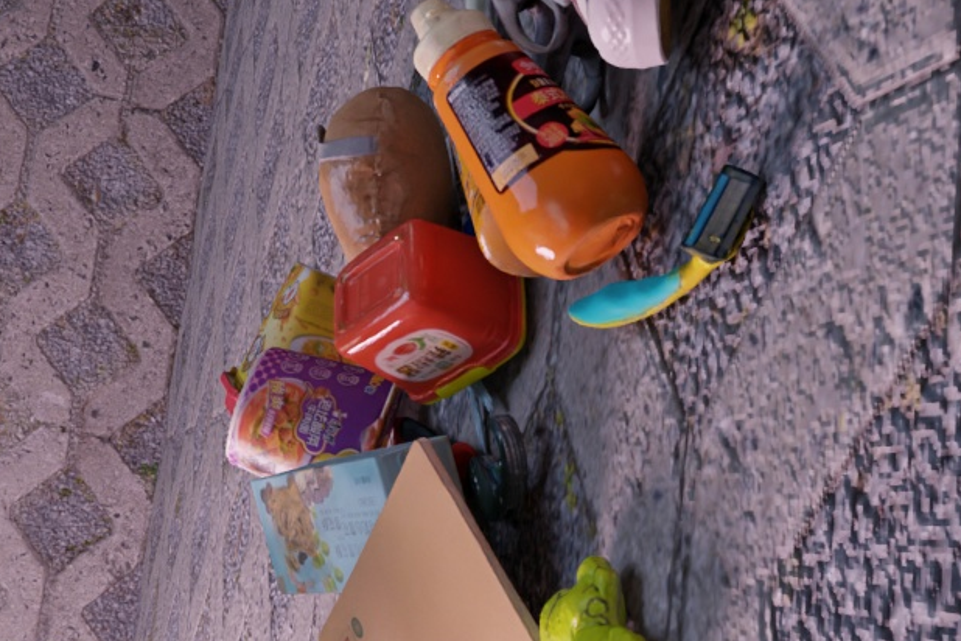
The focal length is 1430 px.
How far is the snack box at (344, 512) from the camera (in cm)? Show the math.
Edge pixels: (263, 535), (457, 482)
True size across the line of sight ≈ 11.7 cm
Apparent size = √((457 - 263)² + (535 - 482)²) = 201 px
Distance = focal length × true size / apparent size = 1430 × 11.7 / 201 = 83.2 cm
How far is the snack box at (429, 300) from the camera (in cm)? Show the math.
Edge pixels: (333, 314), (526, 314)
True size across the line of sight ≈ 10.5 cm
Apparent size = 526 - 333 = 193 px
Distance = focal length × true size / apparent size = 1430 × 10.5 / 193 = 77.8 cm
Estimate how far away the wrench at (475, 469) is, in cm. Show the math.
Edge pixels: (394, 441), (523, 441)
True size across the line of sight ≈ 7.5 cm
Apparent size = 523 - 394 = 129 px
Distance = focal length × true size / apparent size = 1430 × 7.5 / 129 = 83.1 cm
